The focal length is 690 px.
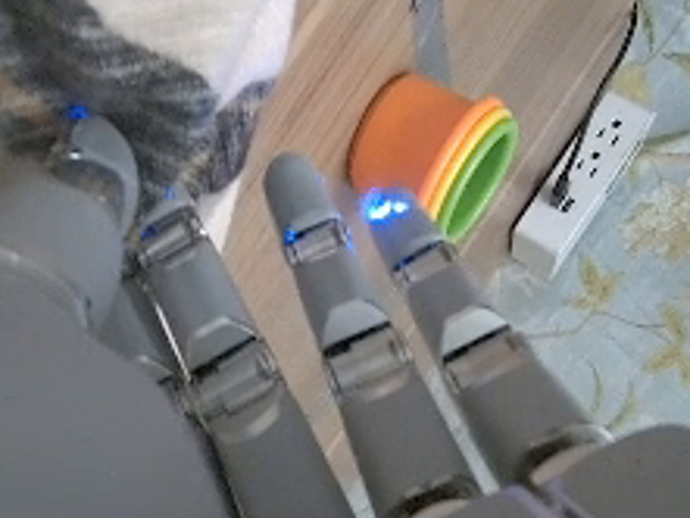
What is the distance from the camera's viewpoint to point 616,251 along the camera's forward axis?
2.306ft

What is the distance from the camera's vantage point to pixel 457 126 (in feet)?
0.892

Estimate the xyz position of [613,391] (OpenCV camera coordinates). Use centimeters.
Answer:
(23.9, 11.5, 66.3)

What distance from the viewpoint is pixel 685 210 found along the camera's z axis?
0.704 m

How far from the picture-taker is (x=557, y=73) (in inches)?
18.63

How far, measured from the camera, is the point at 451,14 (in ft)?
0.929

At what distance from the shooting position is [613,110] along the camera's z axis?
653 mm

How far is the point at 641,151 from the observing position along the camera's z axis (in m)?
0.727

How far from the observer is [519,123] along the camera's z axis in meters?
0.466

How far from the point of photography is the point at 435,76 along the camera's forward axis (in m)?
0.299
